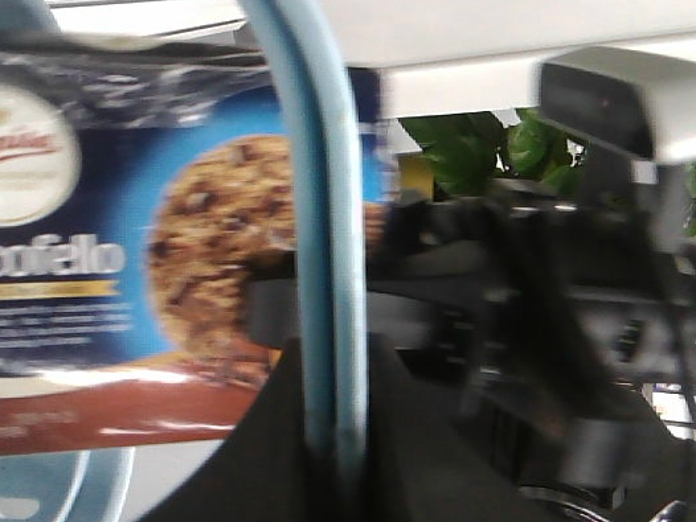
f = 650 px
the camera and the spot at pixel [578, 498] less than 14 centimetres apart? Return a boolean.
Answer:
false
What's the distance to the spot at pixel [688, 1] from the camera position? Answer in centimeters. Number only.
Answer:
120.4
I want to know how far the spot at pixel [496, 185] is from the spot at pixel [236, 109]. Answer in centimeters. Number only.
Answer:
11.3
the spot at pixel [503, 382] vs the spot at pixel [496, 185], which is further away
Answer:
spot at pixel [496, 185]
